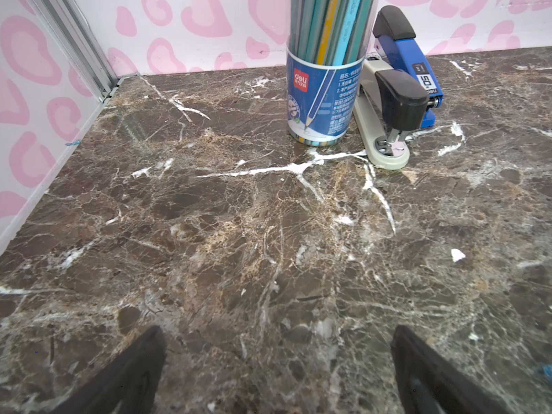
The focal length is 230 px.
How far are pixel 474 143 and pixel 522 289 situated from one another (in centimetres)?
14.0

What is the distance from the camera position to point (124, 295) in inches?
6.74

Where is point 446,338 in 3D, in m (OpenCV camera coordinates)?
(0.105, 0.076, 0.142)

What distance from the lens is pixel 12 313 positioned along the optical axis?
6.70 inches

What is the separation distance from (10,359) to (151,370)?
0.500 feet

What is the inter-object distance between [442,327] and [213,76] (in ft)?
1.232

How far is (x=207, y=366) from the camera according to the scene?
0.143 m

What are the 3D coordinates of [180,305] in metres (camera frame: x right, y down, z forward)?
(-0.068, 0.065, 0.165)

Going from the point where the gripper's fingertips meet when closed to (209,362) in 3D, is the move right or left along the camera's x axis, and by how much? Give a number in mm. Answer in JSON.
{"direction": "left", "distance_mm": 42}

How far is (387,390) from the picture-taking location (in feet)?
0.429

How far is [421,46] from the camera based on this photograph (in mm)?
346

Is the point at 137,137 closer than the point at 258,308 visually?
No

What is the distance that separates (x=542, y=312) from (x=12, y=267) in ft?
1.277

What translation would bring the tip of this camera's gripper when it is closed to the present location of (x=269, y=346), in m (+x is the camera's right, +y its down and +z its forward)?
(-0.004, 0.032, 0.051)

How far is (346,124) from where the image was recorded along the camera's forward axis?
0.760 ft

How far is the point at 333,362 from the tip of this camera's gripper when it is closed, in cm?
6.8

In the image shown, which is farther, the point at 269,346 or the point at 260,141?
the point at 260,141

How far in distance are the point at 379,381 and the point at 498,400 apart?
0.061 meters

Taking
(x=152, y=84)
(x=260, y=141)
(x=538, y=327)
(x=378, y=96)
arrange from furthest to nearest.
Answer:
1. (x=152, y=84)
2. (x=260, y=141)
3. (x=378, y=96)
4. (x=538, y=327)

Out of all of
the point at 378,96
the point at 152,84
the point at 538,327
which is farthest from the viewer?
the point at 152,84

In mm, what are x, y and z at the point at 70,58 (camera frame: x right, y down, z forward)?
(-309, -210, 347)

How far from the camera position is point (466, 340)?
0.463 feet

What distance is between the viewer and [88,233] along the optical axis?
0.669 ft

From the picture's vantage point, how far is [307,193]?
212 mm

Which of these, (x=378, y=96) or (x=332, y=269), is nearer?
(x=332, y=269)

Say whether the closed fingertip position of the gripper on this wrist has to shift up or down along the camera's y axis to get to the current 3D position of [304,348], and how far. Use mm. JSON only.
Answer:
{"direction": "down", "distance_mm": 33}

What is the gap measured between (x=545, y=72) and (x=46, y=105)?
0.649 metres
